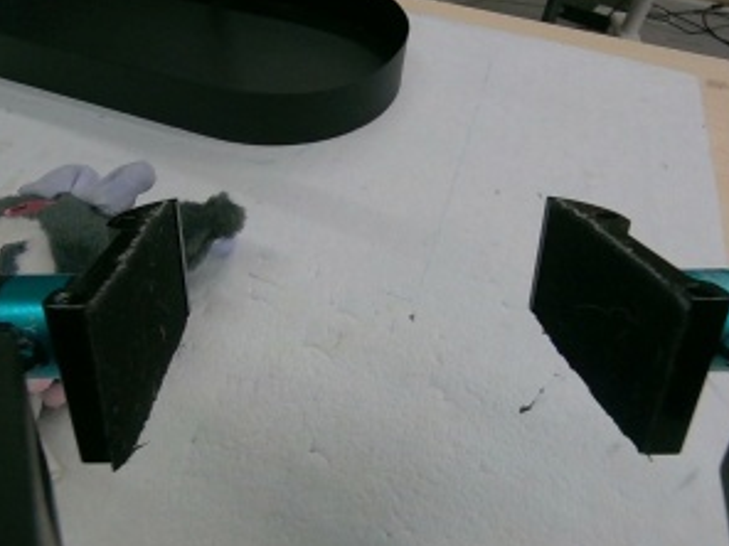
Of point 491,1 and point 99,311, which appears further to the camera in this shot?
point 491,1

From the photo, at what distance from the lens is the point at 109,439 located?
74 mm

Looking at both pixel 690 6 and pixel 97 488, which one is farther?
pixel 690 6

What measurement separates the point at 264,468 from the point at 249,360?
3.9 cm

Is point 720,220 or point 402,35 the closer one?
point 720,220

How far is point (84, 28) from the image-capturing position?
0.329 m

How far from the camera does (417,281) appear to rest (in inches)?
8.62

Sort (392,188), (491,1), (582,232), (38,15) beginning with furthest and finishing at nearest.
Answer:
(491,1) → (38,15) → (392,188) → (582,232)

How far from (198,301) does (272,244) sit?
41 mm

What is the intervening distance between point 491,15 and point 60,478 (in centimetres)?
42.3

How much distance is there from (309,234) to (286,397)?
0.251 feet

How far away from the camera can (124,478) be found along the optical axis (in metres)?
0.157

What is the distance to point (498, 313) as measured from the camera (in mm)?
213

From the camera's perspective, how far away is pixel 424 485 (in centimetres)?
16.7

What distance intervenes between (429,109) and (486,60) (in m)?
0.075

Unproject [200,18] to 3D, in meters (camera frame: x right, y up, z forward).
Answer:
(-0.111, 0.172, 0.349)

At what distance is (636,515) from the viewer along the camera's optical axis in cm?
16.9

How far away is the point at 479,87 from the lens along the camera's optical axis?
323 millimetres

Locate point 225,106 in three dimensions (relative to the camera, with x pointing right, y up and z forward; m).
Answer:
(-0.067, 0.080, 0.252)

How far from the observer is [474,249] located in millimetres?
234

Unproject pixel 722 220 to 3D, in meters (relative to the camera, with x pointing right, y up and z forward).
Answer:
(0.179, 0.027, 0.283)

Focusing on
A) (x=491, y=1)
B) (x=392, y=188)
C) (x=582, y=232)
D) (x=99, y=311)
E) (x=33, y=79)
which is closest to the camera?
(x=99, y=311)

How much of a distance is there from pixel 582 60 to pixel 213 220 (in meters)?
0.288
